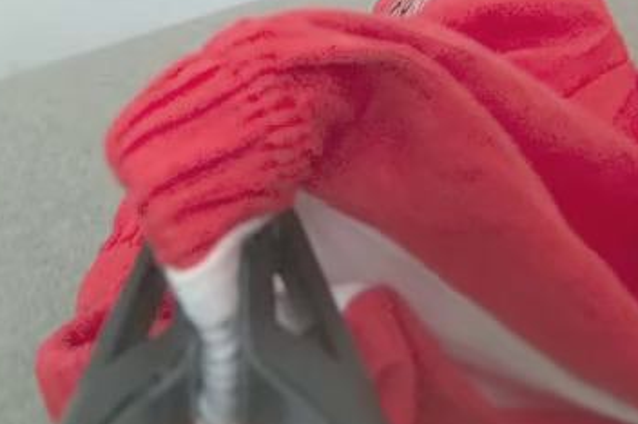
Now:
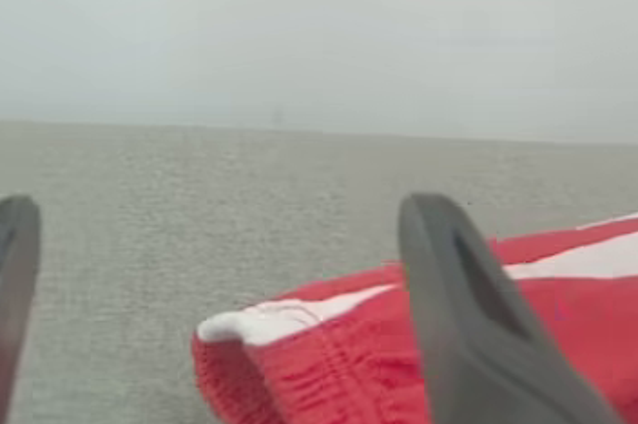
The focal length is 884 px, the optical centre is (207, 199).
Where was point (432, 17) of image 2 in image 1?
out of view
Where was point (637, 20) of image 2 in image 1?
out of view
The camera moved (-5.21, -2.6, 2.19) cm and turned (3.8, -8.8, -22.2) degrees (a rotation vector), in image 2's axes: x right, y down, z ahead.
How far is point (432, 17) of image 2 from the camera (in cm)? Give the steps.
Same point in image 1: out of view, so can't triangulate
Estimated depth ≈ 57.5 cm
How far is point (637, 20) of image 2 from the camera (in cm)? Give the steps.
Same point in image 1: out of view, so can't triangulate
Estimated depth ≈ 59.5 cm
